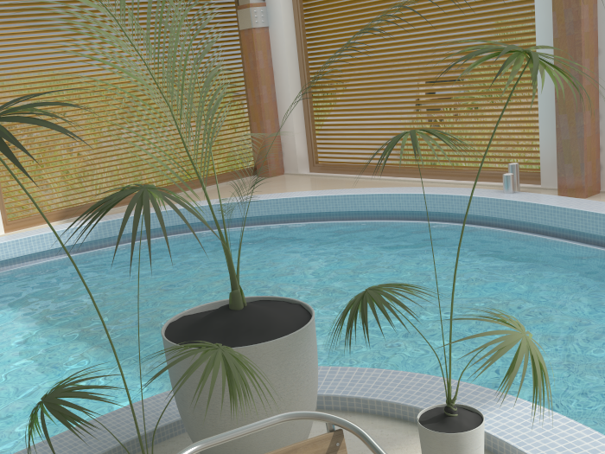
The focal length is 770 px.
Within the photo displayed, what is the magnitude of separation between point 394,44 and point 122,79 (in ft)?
26.1

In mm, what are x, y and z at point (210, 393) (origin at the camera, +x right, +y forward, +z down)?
(-277, 2284, 499)

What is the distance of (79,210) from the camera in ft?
33.0

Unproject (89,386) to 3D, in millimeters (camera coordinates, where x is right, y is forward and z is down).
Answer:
(-679, 2400, 507)

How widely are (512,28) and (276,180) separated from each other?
13.0ft

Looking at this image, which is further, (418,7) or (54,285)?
(418,7)

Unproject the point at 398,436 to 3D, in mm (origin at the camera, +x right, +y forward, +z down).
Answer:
(432, 3472, 942)

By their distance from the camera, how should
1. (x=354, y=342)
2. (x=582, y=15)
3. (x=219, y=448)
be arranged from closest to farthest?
(x=219, y=448)
(x=354, y=342)
(x=582, y=15)

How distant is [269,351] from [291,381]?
7.1 inches

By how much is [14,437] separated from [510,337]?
312 cm

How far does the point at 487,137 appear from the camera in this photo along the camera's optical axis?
1568 cm

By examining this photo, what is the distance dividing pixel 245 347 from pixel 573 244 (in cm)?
507

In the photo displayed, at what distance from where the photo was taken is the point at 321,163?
37.7ft

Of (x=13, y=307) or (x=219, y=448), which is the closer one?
(x=219, y=448)

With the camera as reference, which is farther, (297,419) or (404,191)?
(404,191)

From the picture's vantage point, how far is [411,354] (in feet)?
16.5

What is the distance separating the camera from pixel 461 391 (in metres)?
3.68

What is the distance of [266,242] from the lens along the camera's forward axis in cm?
857

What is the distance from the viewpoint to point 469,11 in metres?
9.32

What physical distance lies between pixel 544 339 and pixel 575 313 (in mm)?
543

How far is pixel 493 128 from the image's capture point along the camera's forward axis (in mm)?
9405

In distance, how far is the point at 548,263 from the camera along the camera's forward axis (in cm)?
672

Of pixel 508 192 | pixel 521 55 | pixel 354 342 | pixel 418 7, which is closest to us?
pixel 521 55
